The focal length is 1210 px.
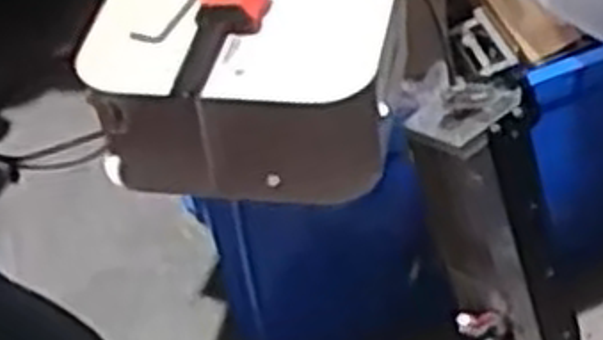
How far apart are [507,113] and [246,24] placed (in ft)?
0.740

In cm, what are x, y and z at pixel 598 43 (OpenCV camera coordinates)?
(27.7, -11.9, 111.0)

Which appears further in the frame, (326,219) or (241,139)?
(326,219)

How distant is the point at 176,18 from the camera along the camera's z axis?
1.000 metres

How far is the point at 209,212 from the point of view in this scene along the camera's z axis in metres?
1.387

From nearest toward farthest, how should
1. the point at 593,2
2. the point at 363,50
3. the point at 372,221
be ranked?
the point at 363,50 < the point at 593,2 < the point at 372,221

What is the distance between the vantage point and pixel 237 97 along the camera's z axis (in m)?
0.958

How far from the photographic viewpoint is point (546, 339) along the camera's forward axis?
3.690 ft

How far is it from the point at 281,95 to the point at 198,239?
0.482 m

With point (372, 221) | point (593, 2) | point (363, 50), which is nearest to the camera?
point (363, 50)

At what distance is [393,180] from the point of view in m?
1.235

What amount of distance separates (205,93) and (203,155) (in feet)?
0.229

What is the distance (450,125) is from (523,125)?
0.063 m

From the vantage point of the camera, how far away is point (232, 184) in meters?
1.007

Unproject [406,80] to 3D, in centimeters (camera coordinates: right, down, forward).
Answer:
(10.4, -8.9, 120.0)

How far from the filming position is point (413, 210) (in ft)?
4.007

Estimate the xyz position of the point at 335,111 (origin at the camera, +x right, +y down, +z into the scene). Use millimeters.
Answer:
(26, -46, 942)

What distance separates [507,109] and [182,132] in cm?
26.5

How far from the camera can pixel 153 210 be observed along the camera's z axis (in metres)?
1.413

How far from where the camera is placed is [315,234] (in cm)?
131.8

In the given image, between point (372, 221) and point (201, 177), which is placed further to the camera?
point (372, 221)

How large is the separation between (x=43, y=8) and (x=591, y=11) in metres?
0.863
